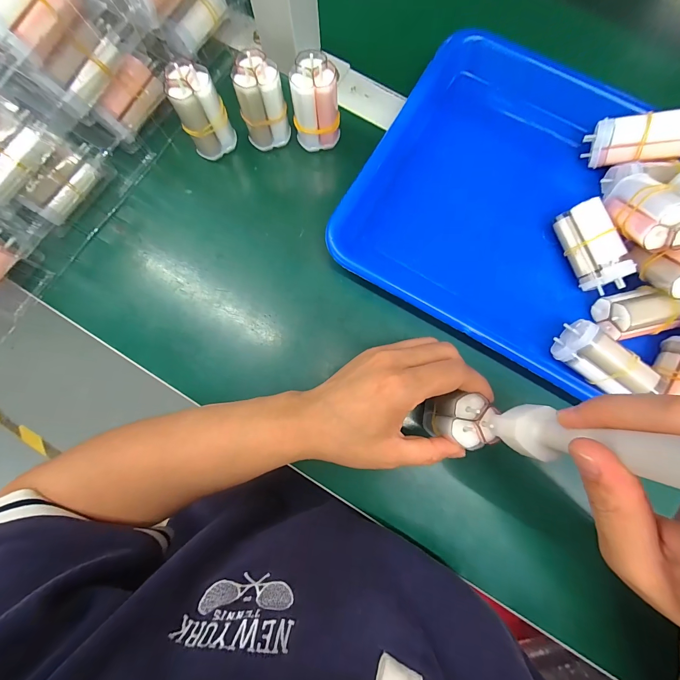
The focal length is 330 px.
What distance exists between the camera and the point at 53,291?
28.4 cm

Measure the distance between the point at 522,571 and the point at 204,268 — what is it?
35.5 centimetres

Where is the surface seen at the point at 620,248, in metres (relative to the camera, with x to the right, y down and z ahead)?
(0.213, -0.070, 0.250)

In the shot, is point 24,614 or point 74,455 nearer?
point 24,614

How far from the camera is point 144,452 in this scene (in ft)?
0.709

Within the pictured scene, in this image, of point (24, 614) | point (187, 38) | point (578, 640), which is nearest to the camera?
point (24, 614)

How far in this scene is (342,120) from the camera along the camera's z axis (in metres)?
0.306

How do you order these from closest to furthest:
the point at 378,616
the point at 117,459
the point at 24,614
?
the point at 24,614
the point at 378,616
the point at 117,459

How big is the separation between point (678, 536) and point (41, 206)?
436mm

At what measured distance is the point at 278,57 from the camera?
29.0 centimetres

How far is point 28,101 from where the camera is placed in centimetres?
23.1

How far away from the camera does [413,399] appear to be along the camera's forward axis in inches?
7.46

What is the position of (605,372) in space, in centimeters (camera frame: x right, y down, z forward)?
(19.6, 2.4, 24.2)

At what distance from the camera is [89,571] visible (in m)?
0.169

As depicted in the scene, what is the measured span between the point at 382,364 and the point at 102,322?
0.244 meters

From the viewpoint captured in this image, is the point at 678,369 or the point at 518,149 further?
the point at 518,149

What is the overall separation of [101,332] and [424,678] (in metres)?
0.326

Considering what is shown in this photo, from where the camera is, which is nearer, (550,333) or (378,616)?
(378,616)

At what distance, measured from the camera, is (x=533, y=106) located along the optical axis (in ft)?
0.983

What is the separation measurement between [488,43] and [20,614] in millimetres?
471

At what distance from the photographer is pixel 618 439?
129 mm

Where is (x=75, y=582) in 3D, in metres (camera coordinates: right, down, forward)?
(-0.128, 0.118, 0.159)

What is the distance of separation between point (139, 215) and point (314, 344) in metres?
0.199
